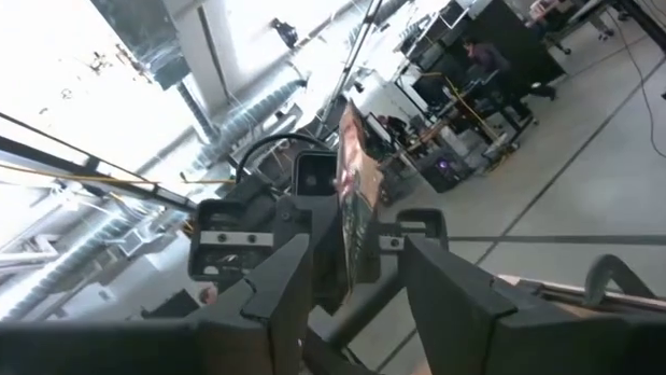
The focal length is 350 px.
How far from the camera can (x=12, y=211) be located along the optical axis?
3255mm

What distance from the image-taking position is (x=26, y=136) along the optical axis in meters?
1.56

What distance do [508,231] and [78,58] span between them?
12.267ft

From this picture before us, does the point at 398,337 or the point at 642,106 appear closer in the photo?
the point at 398,337

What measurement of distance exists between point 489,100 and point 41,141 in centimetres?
506.8

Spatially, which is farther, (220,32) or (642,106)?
(220,32)

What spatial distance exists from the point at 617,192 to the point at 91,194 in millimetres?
4693

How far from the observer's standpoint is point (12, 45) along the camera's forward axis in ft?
7.38

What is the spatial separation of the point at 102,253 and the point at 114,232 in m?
0.39

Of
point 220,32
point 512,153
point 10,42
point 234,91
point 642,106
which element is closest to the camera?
point 10,42

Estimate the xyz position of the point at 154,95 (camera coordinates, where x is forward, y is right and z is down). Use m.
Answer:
(3.538, -1.834, -0.945)

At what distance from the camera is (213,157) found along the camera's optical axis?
16.036 ft

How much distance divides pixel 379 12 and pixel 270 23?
1793 mm

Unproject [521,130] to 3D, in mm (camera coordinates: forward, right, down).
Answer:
(4889, 2630, -789)

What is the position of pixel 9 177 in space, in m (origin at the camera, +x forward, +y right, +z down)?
(2.959, -2.818, -0.090)

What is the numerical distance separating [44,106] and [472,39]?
504.2 cm

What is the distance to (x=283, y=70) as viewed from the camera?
17.078ft

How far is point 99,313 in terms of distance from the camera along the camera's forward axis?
4.42 m

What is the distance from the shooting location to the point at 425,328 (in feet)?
0.30

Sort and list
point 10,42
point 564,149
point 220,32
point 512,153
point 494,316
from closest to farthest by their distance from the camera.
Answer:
1. point 494,316
2. point 10,42
3. point 564,149
4. point 220,32
5. point 512,153

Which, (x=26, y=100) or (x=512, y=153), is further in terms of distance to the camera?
(x=512, y=153)

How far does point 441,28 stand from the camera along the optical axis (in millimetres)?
5023

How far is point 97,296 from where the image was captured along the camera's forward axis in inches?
174.77
